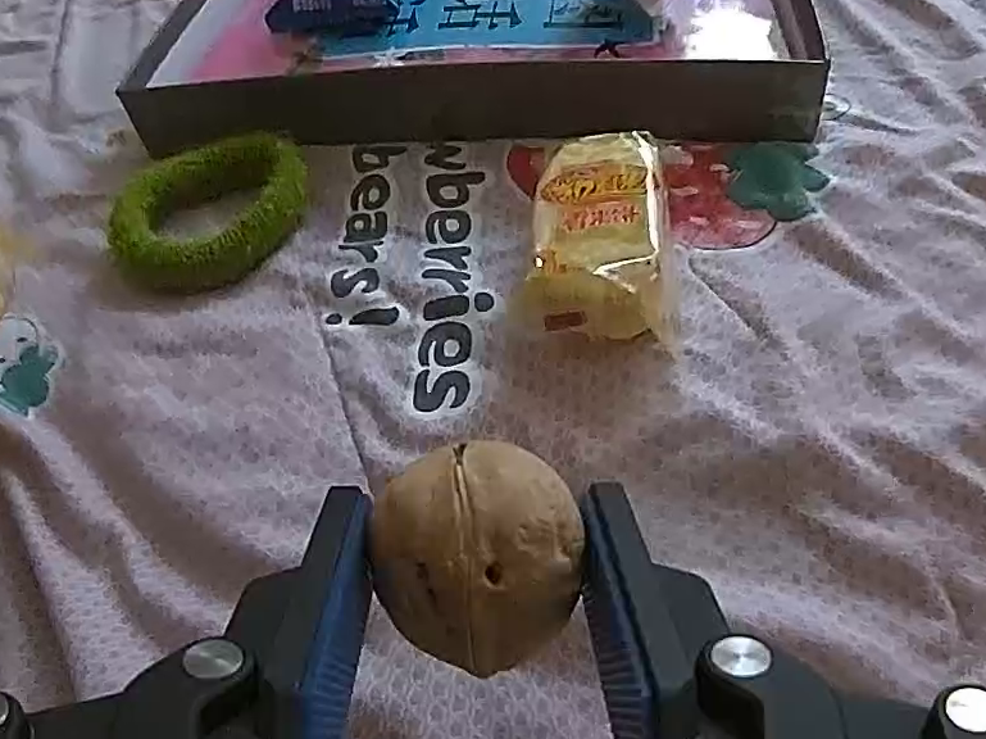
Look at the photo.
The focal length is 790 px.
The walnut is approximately 3.1 cm in width.
